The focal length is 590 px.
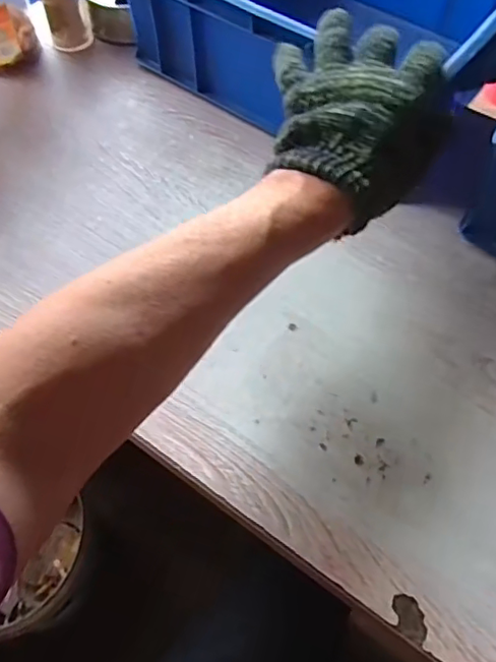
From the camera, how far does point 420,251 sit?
506 millimetres

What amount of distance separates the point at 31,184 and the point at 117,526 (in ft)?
2.312

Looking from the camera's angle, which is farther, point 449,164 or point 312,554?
point 449,164

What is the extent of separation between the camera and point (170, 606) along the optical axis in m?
1.043

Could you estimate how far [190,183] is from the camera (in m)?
0.543

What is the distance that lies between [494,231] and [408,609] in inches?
11.63

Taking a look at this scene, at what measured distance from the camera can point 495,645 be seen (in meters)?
0.357

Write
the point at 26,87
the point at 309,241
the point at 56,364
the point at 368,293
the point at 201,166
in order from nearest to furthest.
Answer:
1. the point at 56,364
2. the point at 309,241
3. the point at 368,293
4. the point at 201,166
5. the point at 26,87

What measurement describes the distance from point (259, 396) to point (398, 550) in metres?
0.137

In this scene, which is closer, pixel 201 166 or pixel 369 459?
pixel 369 459

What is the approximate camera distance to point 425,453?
41.7 cm

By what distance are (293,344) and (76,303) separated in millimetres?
215

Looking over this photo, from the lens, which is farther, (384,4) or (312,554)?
(384,4)

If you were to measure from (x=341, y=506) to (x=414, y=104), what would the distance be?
0.886 ft

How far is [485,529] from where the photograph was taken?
1.279ft

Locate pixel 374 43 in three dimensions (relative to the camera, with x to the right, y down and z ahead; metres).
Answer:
(0.088, -0.199, 0.400)

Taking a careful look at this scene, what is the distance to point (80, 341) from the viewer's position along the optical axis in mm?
273

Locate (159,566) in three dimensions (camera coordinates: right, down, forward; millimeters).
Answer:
(-156, 412, 1053)

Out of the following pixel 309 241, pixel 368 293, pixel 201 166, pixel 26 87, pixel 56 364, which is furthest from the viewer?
pixel 26 87

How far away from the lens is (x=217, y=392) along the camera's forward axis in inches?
17.24

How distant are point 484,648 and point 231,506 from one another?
169 millimetres

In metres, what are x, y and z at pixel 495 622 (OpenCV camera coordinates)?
(0.147, 0.173, 0.363)

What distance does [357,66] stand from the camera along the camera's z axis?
39.6 centimetres
